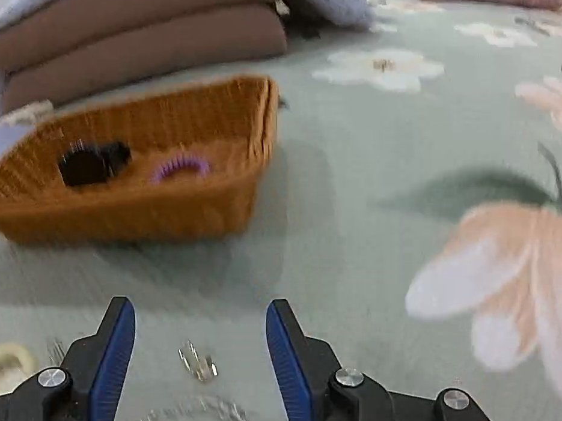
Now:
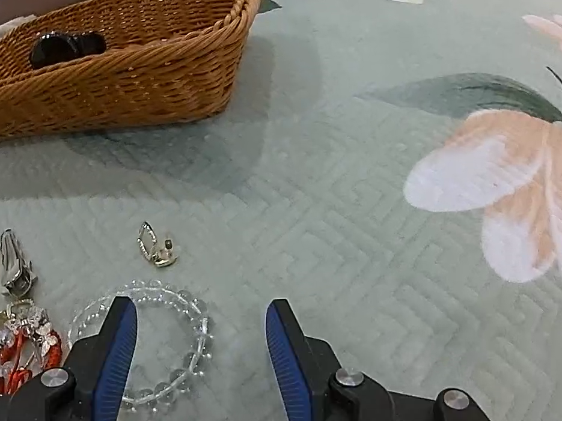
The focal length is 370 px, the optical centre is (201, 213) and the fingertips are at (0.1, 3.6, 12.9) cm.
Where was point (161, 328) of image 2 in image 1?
out of view
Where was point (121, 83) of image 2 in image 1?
[156, 212]
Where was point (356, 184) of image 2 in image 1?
[366, 298]
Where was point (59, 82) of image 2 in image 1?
[95, 204]
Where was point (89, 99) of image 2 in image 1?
[123, 219]
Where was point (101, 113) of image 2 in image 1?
[134, 231]
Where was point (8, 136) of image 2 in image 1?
[41, 241]
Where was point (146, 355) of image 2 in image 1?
out of view
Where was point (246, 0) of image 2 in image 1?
[264, 126]
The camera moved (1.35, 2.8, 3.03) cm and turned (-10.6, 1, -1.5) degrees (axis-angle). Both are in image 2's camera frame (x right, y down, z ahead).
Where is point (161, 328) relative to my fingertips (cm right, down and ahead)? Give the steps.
Match in image 1: out of view, so can't triangulate
Depth by eye ≈ 14.1 cm
Right of the camera = (x - centre x) · depth / focal length = (161 - 201) · 14.1 / 370 = -1.5 cm
Down from the camera = (y - centre y) · depth / focal length = (328 - 213) · 14.1 / 370 = 4.4 cm
From the fingertips = (right, down, depth) - fingertips = (-1.5, 4.4, 14.1) - (0.1, 3.6, 12.9) = (-1.6, 0.8, 1.2) cm
Between the fingers? maybe
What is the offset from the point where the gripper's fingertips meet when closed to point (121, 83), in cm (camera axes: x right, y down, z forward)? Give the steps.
Match in image 1: (156, 212)
Lens distortion: too large to triangulate
Depth by eye ≈ 19.6 cm
Right of the camera ≈ -4.5 cm
Down from the camera ≈ -7.3 cm
From the fingertips = (right, down, depth) - fingertips = (-4.5, -7.3, 19.6) - (0.1, 3.6, 12.9) = (-4.6, -10.9, 6.7) cm
Between the fingers? no
